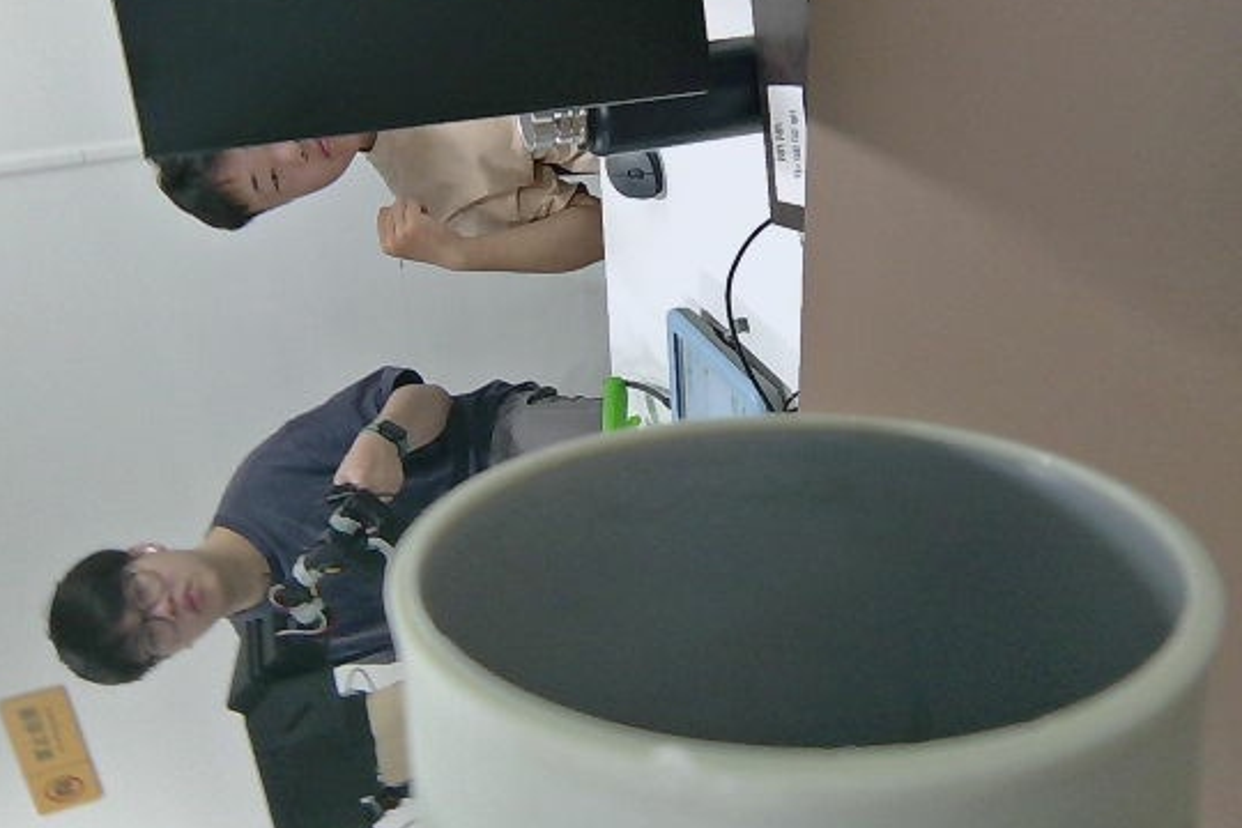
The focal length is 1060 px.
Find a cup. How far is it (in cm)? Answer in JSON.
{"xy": [773, 631], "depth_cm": 15.0}
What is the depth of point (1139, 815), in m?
0.10
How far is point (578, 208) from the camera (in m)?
1.53
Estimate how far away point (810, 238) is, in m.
0.62
